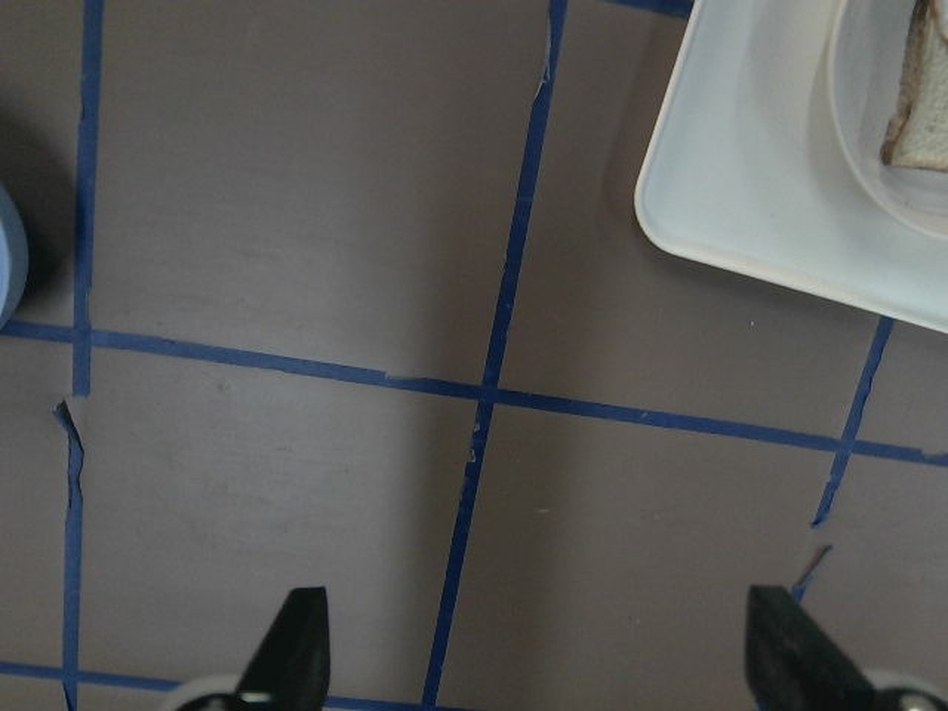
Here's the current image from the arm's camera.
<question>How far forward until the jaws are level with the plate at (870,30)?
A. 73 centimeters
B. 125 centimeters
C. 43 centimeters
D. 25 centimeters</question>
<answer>D</answer>
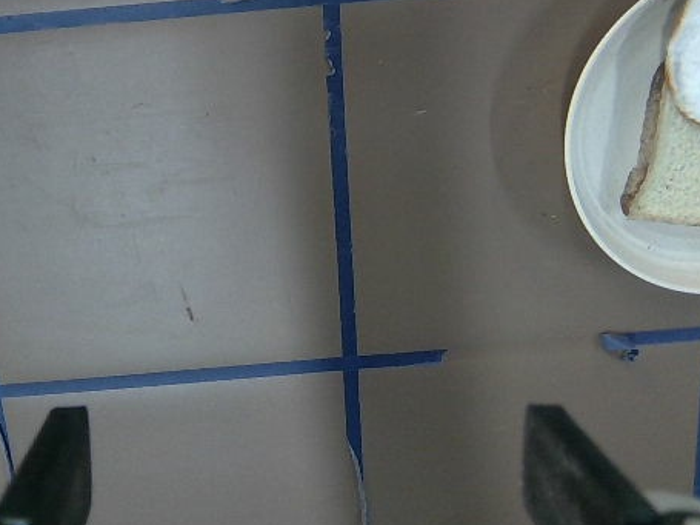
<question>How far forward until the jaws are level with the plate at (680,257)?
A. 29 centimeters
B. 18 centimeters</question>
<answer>A</answer>
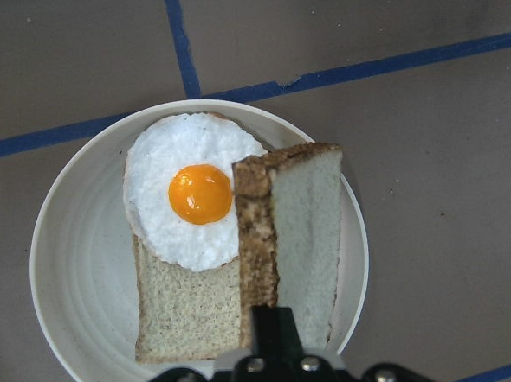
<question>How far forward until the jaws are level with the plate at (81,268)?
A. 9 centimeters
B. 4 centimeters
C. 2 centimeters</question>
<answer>A</answer>
